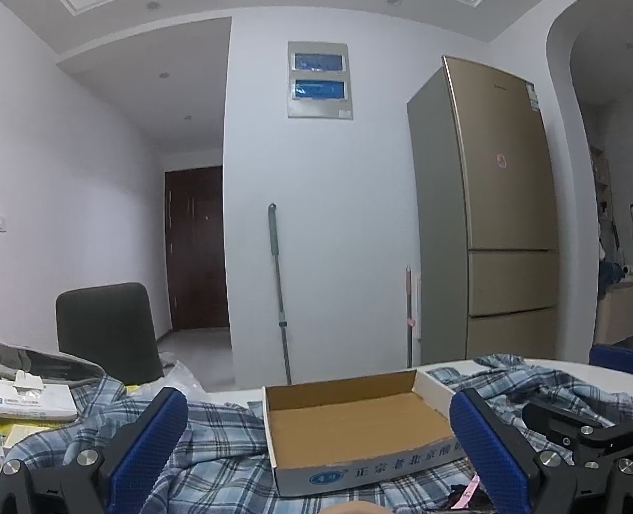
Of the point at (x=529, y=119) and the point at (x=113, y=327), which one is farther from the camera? The point at (x=529, y=119)
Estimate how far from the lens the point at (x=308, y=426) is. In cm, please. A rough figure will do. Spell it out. Thirty-seven centimetres
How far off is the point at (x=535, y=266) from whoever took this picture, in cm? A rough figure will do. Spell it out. One hundred ten centimetres
